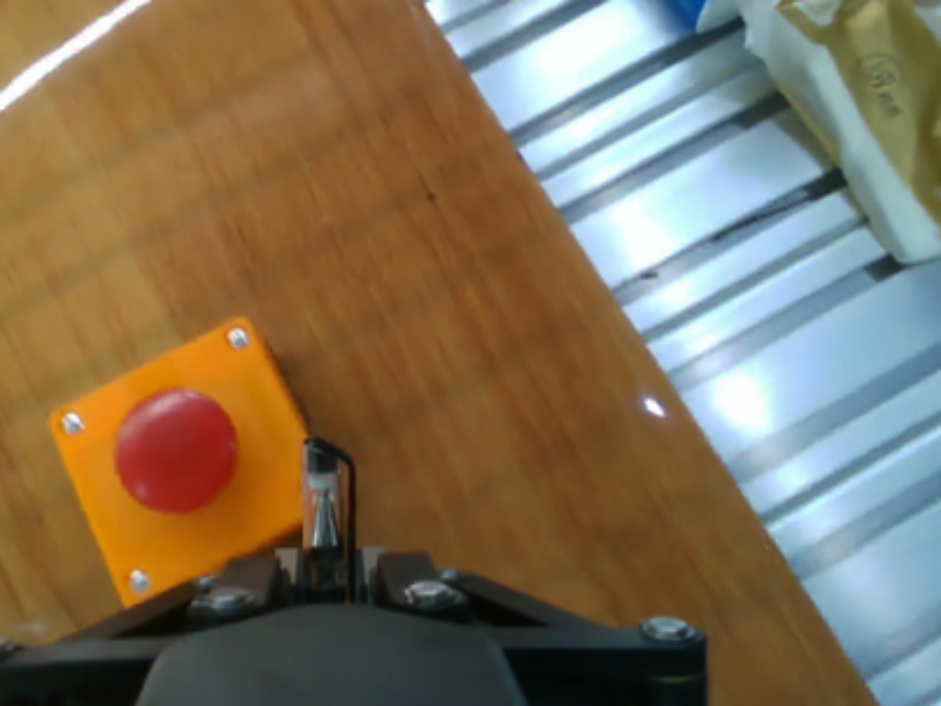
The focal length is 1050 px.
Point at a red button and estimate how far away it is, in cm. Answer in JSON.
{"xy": [178, 436], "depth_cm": 33.3}
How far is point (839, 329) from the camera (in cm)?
41.5
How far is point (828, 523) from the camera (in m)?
0.397
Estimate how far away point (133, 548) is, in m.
0.347
